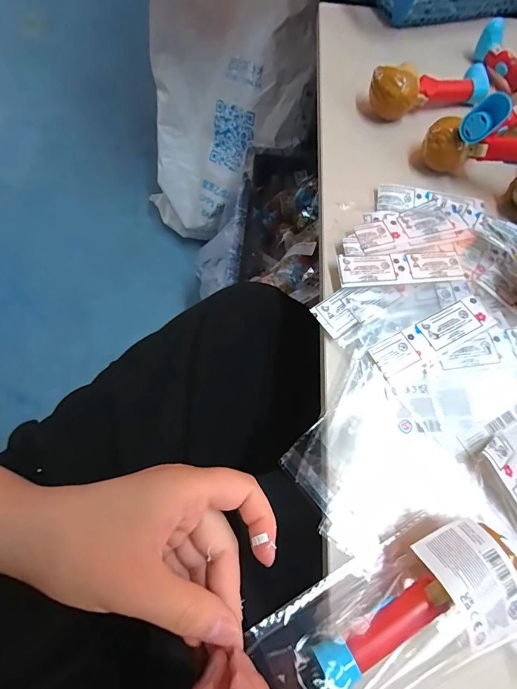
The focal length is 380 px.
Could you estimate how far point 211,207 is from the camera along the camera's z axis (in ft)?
3.326

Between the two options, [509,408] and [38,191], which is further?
[38,191]

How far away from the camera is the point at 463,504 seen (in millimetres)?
246

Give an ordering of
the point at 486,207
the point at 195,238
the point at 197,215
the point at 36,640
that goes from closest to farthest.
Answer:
the point at 36,640 → the point at 486,207 → the point at 197,215 → the point at 195,238

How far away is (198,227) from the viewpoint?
107.7cm

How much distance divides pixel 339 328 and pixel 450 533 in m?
0.150

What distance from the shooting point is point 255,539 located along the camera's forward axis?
0.685 ft

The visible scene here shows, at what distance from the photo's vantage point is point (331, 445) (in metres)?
0.262

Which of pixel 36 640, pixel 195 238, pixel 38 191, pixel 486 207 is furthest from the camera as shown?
pixel 38 191

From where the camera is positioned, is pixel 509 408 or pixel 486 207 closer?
pixel 509 408

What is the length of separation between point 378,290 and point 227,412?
0.633ft

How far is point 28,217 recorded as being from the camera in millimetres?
1395

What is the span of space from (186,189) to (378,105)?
775mm

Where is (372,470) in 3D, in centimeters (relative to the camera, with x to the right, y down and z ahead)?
(7.6, 8.4, 25.8)

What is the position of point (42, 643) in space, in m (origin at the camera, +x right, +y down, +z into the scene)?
(-0.161, 0.223, 0.286)

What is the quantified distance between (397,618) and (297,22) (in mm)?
923

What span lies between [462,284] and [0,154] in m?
1.614

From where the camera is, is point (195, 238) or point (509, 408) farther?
point (195, 238)

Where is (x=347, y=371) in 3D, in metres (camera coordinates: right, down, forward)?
(0.066, 0.020, 0.283)

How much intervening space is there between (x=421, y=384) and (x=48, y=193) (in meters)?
1.519

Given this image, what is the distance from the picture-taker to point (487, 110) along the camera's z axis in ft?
1.009

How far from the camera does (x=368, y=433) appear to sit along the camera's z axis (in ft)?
0.867

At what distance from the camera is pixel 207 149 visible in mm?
1002
